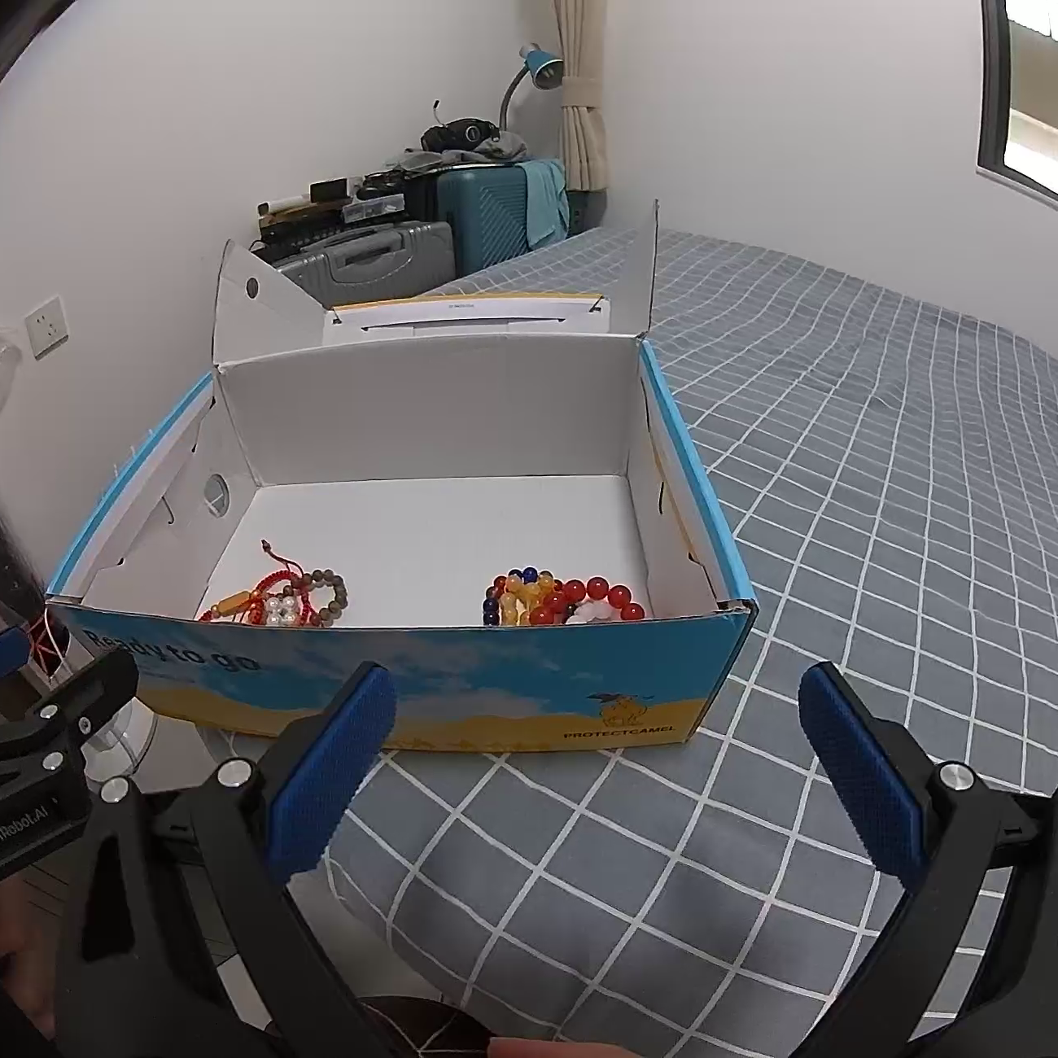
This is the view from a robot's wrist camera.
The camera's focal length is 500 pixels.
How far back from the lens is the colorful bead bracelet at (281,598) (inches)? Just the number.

11.0

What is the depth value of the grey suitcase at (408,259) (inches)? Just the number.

34.0

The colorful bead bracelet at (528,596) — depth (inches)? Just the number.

11.5

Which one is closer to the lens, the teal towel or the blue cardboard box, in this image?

blue cardboard box

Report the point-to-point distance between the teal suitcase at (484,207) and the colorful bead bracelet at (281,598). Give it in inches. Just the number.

40.0

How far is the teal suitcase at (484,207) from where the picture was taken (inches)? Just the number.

37.0

